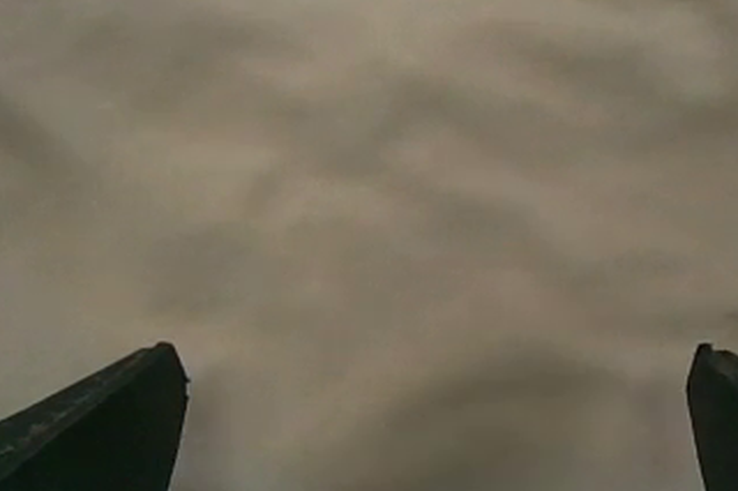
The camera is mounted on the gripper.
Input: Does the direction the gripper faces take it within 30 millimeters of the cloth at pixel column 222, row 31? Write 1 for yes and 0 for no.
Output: 0
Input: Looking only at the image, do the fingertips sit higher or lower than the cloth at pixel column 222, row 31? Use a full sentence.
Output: In the image, the fingertips appear lower than the cloth at pixel column 222, row 31.
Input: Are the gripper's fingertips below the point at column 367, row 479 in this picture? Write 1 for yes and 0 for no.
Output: 0.
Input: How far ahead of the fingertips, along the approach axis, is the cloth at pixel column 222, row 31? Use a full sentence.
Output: The forward distance from the fingertips along the approach axis to the cloth at pixel column 222, row 31 is 7.1 centimeters.
